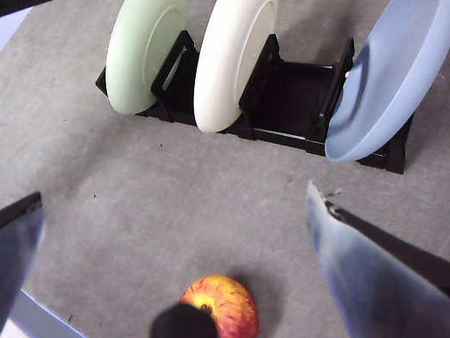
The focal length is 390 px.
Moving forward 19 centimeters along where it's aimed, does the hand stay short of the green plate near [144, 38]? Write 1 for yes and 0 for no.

1

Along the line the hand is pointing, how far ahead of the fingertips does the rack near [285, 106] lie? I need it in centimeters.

About 35.9 centimeters.

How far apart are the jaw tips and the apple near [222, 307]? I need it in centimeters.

Around 25.7 centimeters, I'd say.

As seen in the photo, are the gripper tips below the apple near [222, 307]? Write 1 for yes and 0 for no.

0.

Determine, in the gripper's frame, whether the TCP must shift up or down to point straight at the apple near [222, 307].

Shift down.

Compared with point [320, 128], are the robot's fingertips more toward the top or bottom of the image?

The robot's fingertips are nearer the bottom of the image than point [320, 128].

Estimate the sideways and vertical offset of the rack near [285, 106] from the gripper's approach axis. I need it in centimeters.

It's 13.8 centimeters to the right and 8.3 centimeters down in the gripper's frame.

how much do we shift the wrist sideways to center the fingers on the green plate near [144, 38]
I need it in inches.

1.5 inches to the left.

